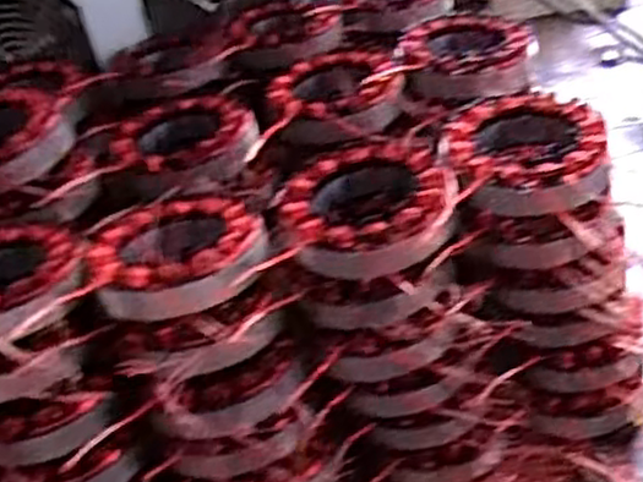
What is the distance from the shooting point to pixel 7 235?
478 millimetres

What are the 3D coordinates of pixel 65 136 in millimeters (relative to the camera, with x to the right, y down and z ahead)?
(-146, -59, 520)

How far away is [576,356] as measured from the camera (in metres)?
0.487

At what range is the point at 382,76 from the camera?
555 millimetres

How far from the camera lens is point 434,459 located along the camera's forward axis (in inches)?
19.48

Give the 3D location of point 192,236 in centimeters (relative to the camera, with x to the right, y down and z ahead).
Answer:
(-6.9, -0.2, 48.5)

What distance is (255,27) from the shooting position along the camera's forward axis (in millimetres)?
696

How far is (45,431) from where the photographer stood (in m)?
0.440

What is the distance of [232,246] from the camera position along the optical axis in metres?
0.427

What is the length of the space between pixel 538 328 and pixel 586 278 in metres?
0.066

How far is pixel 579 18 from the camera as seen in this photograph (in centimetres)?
99.3

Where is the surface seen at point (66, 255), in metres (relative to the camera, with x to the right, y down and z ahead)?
(-0.124, 0.008, 0.442)

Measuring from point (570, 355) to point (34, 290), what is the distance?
286mm

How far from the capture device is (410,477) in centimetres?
51.5
